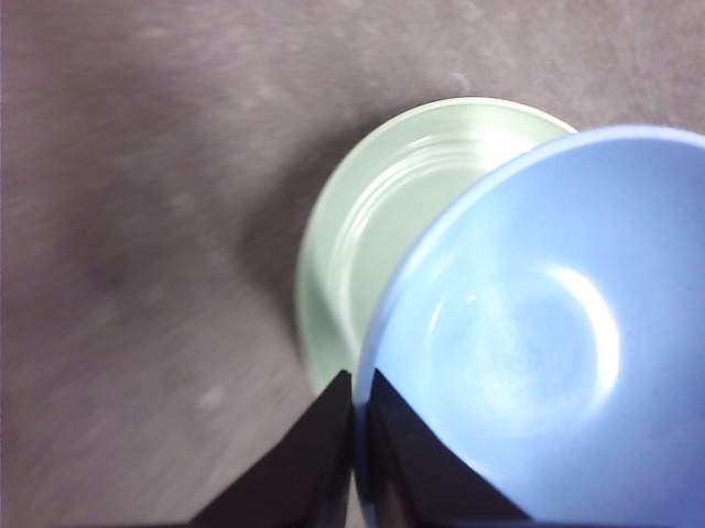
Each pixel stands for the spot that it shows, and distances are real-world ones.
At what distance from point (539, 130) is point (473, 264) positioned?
0.14 m

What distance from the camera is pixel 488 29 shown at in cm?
29.7

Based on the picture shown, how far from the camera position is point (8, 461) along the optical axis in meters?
0.19

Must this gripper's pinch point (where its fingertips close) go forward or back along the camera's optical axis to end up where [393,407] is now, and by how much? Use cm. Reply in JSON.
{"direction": "back", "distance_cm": 2.3}

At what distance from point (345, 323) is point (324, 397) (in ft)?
0.42

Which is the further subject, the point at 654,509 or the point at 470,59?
the point at 470,59

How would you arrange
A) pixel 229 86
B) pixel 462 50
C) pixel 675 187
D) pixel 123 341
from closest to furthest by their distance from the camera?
1. pixel 675 187
2. pixel 123 341
3. pixel 229 86
4. pixel 462 50

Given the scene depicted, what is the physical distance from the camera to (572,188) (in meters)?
0.15

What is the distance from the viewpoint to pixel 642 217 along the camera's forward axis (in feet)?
0.51

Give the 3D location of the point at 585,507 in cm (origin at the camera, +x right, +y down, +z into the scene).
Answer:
(7.0, 7.5, 15.6)

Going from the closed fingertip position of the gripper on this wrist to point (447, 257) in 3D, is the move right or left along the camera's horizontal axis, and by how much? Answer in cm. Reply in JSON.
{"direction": "right", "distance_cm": 2.6}

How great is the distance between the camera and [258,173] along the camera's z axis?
244 millimetres

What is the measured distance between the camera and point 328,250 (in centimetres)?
23.1

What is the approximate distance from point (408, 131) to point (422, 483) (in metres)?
0.20

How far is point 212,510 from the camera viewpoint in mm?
70

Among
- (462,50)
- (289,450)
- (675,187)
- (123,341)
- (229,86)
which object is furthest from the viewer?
(462,50)

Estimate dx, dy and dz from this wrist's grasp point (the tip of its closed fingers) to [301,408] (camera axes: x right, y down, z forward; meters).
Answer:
(-0.028, 0.037, 0.107)

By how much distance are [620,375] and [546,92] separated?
0.19 metres

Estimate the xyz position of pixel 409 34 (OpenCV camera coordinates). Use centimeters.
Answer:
(2.7, -12.9, 28.1)

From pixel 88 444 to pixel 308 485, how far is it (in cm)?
16.9

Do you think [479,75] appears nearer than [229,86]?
No

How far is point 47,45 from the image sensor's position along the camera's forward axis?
0.23m

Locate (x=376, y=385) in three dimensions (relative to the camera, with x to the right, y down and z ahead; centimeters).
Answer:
(0.3, 2.7, 11.1)

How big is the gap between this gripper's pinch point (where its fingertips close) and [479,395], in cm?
6.0

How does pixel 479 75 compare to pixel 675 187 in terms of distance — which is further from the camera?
pixel 479 75

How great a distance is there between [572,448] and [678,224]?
0.08m

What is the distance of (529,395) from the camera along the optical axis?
0.17 metres
